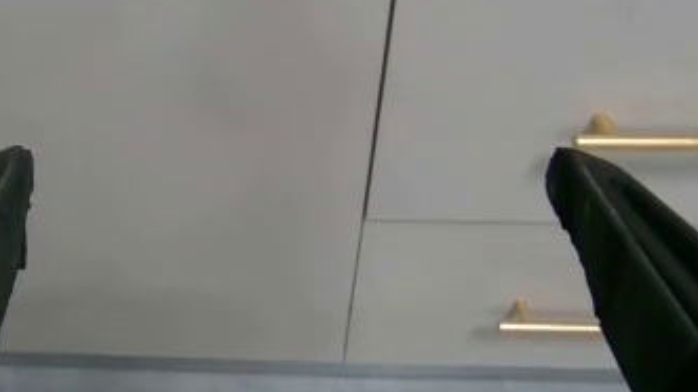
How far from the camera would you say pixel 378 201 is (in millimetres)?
544

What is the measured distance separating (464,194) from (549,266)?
12.3cm

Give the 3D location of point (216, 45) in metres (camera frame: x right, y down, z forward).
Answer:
(-0.086, -0.097, 0.436)

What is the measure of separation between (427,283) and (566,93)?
0.707 feet

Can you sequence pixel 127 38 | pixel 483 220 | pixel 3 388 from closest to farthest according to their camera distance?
1. pixel 127 38
2. pixel 483 220
3. pixel 3 388

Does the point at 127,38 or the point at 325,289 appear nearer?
the point at 127,38

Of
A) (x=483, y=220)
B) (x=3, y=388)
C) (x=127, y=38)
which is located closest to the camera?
(x=127, y=38)

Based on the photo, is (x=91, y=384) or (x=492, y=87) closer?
(x=492, y=87)

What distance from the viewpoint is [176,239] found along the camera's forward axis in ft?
1.89

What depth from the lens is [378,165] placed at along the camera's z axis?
1.694 feet

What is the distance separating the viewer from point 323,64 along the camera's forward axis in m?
0.45

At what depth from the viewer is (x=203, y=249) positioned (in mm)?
583

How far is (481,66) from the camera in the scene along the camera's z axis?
46.0 cm

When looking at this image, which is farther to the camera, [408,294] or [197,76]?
[408,294]

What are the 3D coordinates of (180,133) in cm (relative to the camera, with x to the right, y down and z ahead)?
(-12.3, -4.5, 48.8)

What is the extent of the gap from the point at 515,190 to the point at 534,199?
1.9cm

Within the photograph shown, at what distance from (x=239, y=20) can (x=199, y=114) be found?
0.08m

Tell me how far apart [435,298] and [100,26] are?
377 mm

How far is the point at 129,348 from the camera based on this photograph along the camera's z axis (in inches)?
27.23

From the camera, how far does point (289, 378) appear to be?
78.6 centimetres

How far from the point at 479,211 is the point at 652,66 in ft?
0.52

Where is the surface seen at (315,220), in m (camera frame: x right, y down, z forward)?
(-0.029, 0.020, 0.559)

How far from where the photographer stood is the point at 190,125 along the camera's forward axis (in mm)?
483
